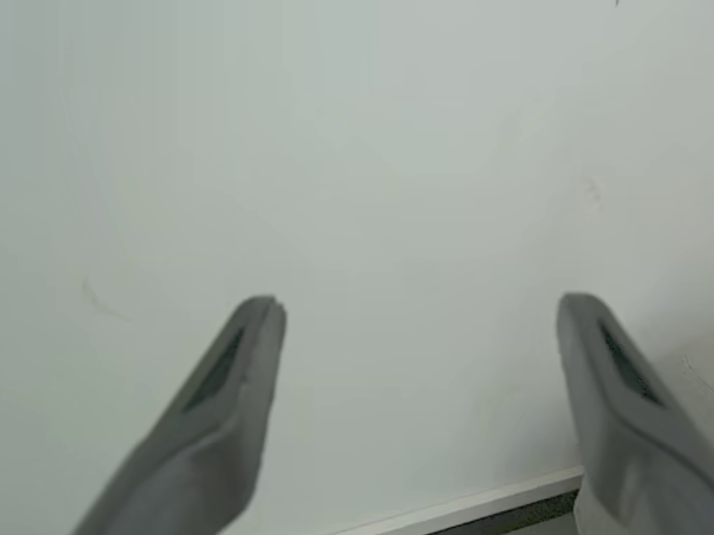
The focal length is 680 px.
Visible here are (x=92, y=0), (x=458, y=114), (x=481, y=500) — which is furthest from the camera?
(x=481, y=500)

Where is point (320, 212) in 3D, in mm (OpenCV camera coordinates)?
(-28, -43, 532)

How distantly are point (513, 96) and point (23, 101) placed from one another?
0.358m

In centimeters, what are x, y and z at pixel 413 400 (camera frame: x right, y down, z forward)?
(5.6, 12.9, 66.1)

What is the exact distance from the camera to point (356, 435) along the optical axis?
0.653 m

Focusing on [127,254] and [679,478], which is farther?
[127,254]

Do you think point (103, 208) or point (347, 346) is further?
point (347, 346)

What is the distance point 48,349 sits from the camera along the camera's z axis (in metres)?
0.499

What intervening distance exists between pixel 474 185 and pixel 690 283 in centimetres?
33.6

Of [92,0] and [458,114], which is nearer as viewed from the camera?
[92,0]

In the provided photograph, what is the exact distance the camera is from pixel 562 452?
2.595 feet

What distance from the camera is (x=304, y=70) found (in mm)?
479

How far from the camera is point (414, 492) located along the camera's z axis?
0.721 meters

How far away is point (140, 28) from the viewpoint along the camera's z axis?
43.0cm

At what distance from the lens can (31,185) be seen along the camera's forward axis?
44.7cm

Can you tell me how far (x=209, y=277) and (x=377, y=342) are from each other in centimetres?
16.7

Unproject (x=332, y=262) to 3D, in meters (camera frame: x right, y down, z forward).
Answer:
(-0.019, -0.004, 0.558)

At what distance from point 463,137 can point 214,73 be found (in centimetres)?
20.6

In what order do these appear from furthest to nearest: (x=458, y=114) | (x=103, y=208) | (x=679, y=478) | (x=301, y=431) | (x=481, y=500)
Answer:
(x=481, y=500)
(x=301, y=431)
(x=458, y=114)
(x=103, y=208)
(x=679, y=478)

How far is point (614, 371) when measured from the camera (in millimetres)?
87

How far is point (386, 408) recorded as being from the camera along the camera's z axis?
25.62 inches

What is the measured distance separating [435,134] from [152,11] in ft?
0.744

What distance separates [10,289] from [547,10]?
44.5cm
